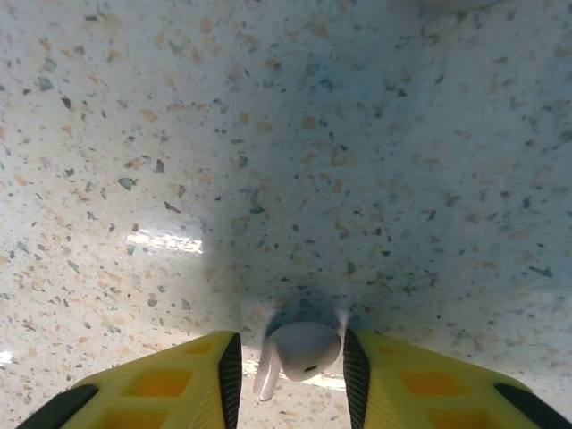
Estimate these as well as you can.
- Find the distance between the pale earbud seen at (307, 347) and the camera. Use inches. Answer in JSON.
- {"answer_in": 3.4}
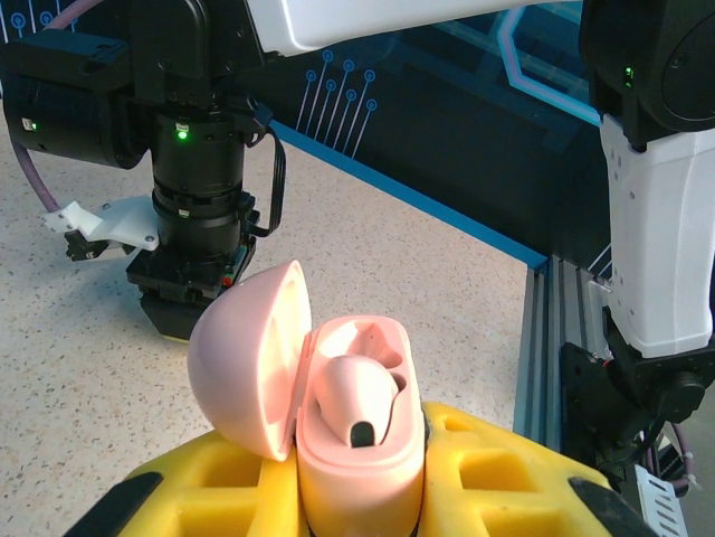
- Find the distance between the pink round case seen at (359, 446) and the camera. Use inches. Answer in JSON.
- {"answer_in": 2.5}
